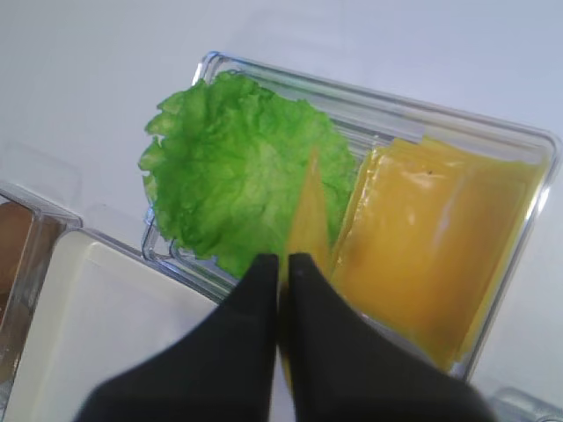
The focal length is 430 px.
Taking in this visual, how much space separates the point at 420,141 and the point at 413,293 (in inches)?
3.28

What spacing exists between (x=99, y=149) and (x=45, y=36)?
16.3cm

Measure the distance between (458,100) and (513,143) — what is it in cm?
4.0

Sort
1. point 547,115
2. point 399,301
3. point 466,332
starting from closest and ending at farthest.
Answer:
point 466,332, point 399,301, point 547,115

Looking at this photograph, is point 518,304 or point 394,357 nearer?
point 394,357

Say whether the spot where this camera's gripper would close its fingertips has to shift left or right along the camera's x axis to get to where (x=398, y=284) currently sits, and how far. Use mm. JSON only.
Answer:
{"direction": "right", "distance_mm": 58}

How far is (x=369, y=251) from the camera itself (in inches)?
9.07

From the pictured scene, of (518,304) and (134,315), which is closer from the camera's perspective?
(518,304)

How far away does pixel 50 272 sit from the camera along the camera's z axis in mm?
374

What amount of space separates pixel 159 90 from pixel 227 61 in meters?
0.14

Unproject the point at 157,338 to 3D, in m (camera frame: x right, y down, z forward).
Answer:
(-0.100, 0.111, 0.341)

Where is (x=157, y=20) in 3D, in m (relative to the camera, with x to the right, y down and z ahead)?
(-0.113, -0.158, 0.385)

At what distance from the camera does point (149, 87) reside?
14.98 inches

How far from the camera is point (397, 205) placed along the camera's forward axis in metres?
0.23

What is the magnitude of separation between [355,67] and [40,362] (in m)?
0.37

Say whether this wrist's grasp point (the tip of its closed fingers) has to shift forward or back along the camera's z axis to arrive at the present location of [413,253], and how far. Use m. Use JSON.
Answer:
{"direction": "forward", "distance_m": 0.090}

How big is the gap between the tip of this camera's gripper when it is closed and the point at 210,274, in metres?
0.16

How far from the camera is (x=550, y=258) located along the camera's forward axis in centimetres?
23.0

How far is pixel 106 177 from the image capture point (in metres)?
0.39

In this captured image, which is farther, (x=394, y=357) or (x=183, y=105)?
(x=183, y=105)

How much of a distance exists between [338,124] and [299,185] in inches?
1.71

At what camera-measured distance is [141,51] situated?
0.39 m

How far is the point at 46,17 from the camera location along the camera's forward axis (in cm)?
46.4

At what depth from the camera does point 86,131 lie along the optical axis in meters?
0.41

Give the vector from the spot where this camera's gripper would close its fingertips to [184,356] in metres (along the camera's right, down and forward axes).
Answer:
(-0.015, -0.001, -0.056)

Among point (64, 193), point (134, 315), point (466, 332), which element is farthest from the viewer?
point (64, 193)

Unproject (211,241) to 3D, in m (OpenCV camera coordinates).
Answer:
(-0.047, 0.028, 0.278)
